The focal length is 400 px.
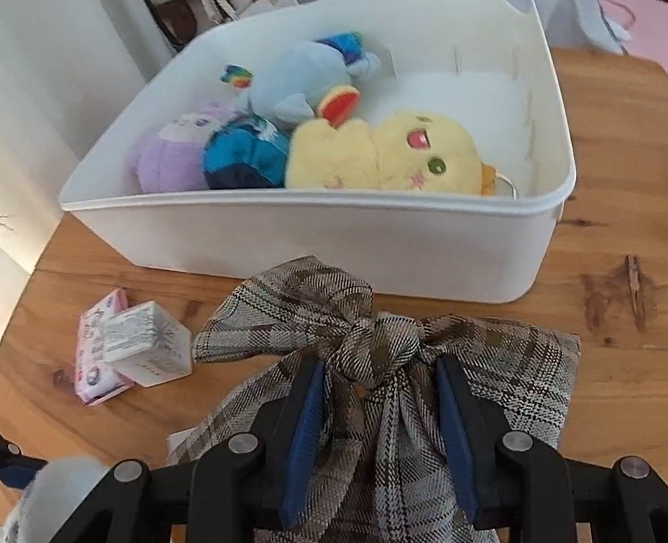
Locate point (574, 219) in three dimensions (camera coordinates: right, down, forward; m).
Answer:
(0.139, -0.030, 0.198)

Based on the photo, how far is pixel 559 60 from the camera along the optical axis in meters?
0.29

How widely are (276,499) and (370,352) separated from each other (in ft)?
0.20

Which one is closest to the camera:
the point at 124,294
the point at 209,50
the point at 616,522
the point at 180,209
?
the point at 616,522

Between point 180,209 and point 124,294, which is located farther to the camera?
point 124,294

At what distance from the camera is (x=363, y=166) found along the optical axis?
0.20 meters

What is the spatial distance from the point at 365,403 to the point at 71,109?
53.6cm

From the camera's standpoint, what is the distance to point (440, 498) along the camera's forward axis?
0.308 ft

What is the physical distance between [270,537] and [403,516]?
3.9cm

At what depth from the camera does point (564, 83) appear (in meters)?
0.27

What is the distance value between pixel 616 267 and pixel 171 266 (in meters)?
0.28

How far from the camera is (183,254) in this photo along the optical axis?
0.23 m

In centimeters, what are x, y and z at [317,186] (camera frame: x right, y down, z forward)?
(-0.9, -4.4, 20.2)

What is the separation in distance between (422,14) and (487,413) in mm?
304

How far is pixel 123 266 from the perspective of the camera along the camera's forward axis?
0.30 metres

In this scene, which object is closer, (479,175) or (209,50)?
(479,175)

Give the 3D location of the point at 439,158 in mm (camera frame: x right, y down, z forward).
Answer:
(52, -56, 186)

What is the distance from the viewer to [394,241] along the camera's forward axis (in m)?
0.16

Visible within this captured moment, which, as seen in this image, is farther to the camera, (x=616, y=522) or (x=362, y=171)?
(x=362, y=171)

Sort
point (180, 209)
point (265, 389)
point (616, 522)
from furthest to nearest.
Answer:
point (180, 209) → point (265, 389) → point (616, 522)

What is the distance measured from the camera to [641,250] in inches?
6.82

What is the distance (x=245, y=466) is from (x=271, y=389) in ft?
0.14

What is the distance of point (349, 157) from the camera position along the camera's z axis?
7.91 inches
